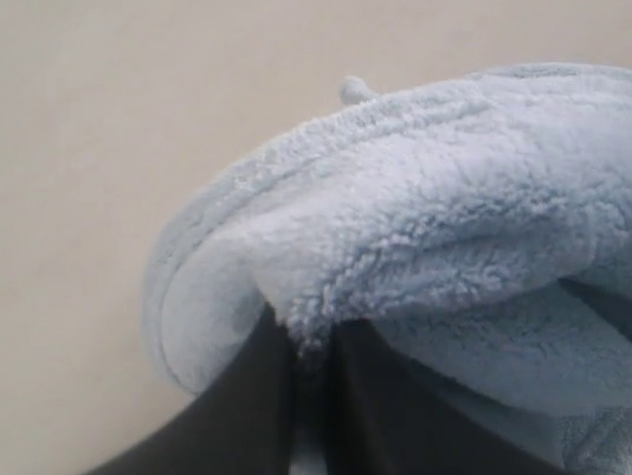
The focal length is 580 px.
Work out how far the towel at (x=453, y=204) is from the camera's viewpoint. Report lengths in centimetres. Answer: Around 10.7 cm.
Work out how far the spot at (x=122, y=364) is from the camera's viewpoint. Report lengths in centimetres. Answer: Around 36.5 cm.
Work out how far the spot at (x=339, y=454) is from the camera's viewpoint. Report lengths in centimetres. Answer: Around 9.0 cm.
